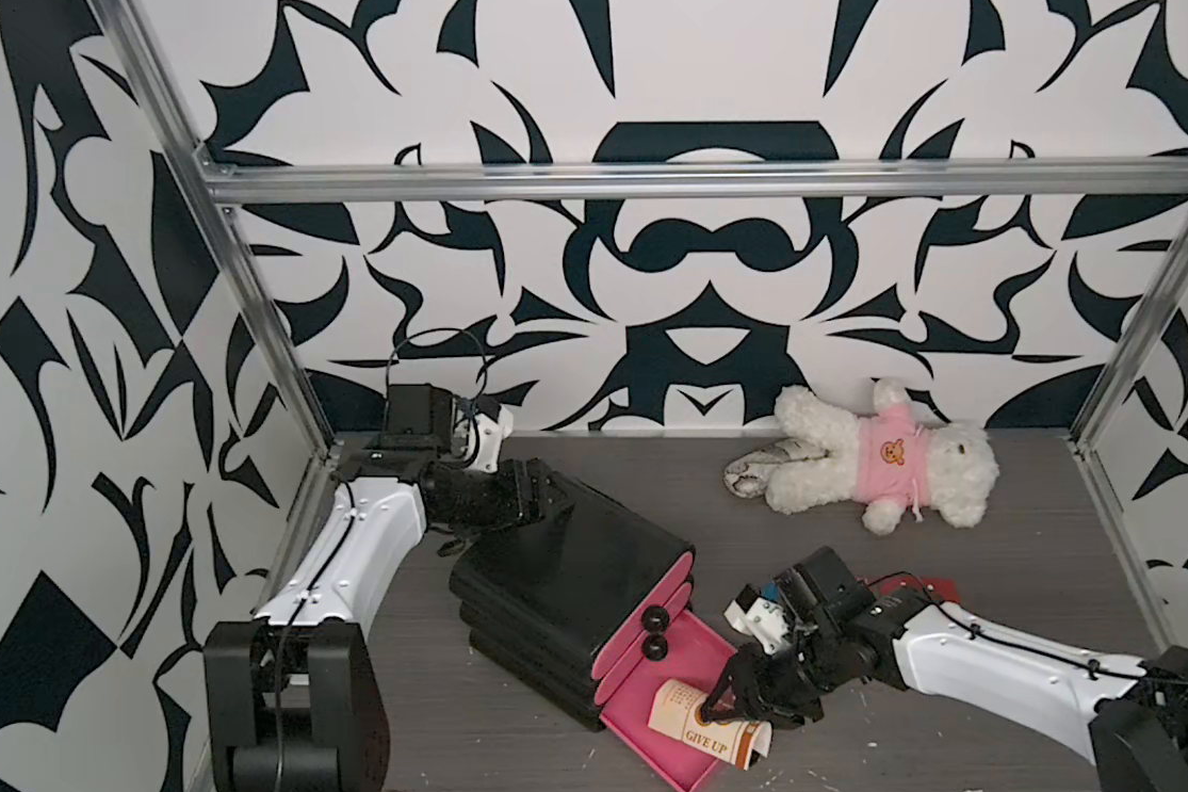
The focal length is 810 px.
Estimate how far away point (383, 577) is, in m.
0.60
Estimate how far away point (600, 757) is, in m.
0.91
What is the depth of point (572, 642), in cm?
80.8
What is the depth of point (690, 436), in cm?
124.3
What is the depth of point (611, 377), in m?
1.20
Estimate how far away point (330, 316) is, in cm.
110.4
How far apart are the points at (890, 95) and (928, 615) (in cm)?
59.6
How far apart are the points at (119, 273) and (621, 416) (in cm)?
64.9
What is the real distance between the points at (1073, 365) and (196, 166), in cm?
116.6
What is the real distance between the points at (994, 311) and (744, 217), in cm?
38.9
